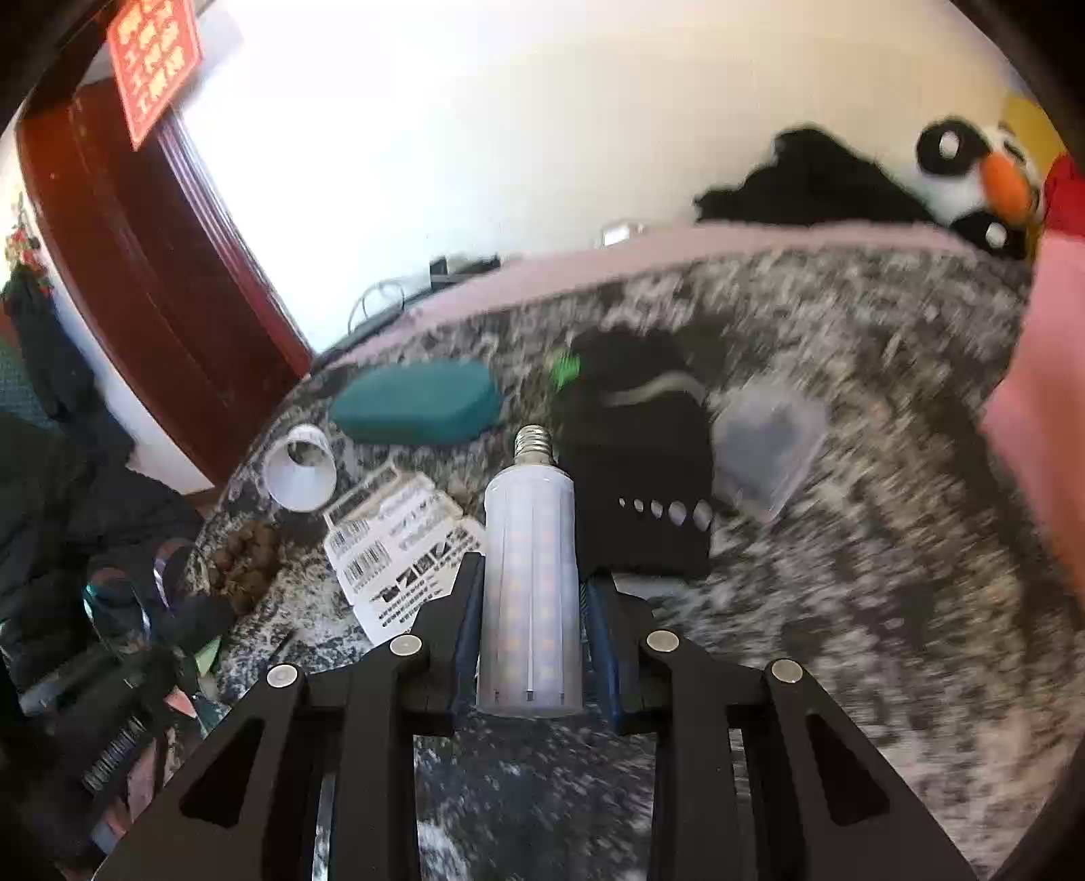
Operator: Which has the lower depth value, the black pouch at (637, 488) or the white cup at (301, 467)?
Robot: the black pouch
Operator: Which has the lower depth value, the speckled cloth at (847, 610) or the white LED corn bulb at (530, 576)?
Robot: the white LED corn bulb
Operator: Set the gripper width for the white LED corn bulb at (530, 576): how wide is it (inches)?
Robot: about 0.9 inches
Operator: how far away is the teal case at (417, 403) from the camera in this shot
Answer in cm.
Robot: about 27.8 centimetres
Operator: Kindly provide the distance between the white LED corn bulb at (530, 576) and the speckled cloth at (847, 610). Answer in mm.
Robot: about 132 millimetres
